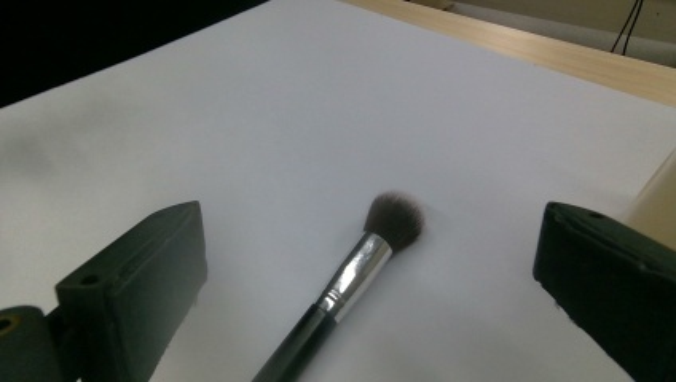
Operator: Tell me if the spot at pixel (554, 137) is farther away than the spot at pixel (450, 218). Return a boolean.
Robot: True
Operator: What distance is the spot at pixel (673, 134) from the camera at?
Robot: 244 mm
Operator: What distance separates the spot at pixel (554, 137) from the spot at pixel (673, 134)?
Robot: 78 mm
